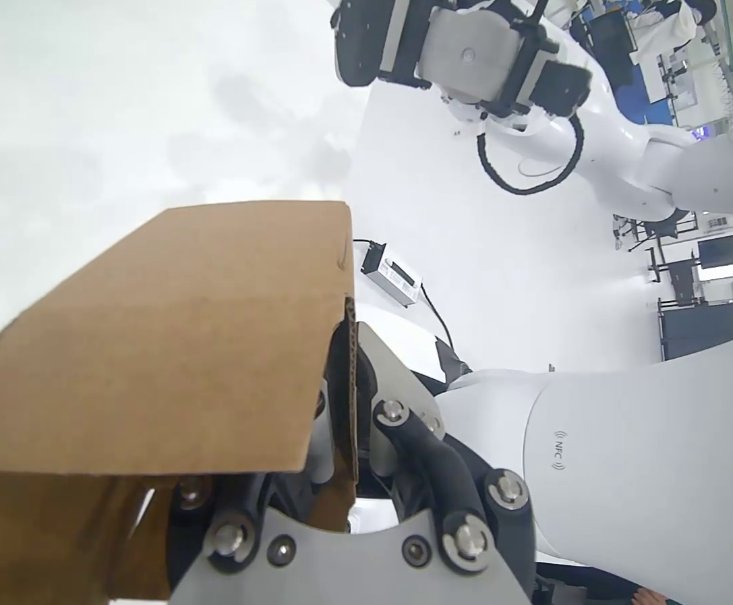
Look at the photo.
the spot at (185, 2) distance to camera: 31 centimeters
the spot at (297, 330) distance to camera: 7 centimeters
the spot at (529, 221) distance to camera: 242 centimeters
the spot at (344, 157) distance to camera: 43 centimeters
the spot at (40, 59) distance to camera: 22 centimeters
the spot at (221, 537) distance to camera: 5 centimeters
